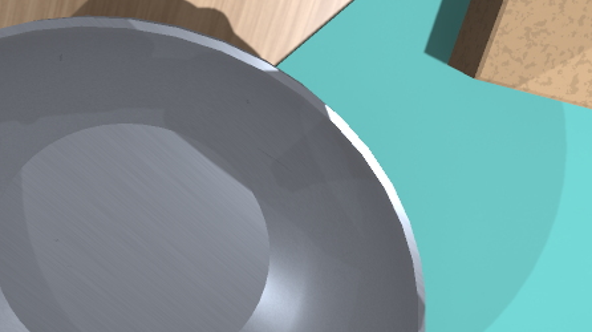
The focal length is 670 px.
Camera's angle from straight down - 19°
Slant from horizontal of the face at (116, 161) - 0°
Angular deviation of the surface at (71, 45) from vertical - 33°
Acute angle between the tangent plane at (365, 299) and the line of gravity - 33°
